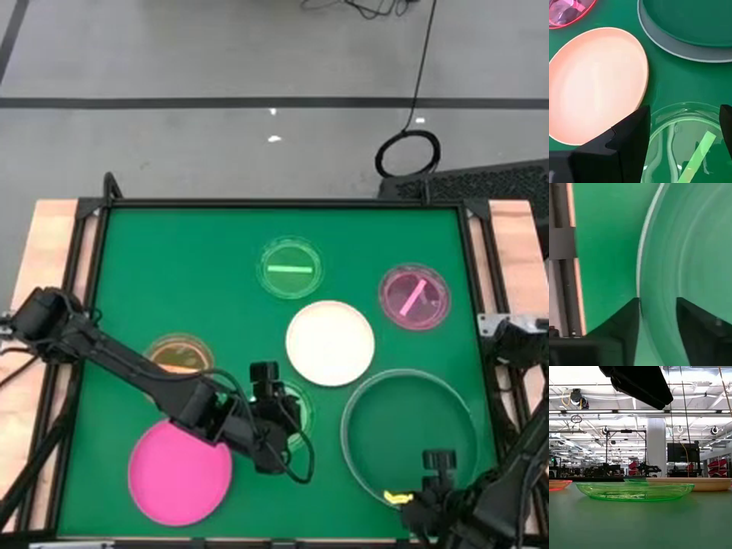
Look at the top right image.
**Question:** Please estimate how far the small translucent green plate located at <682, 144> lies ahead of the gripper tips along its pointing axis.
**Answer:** Approximately 8.0 cm.

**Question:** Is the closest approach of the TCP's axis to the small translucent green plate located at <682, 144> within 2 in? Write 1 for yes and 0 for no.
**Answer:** 0

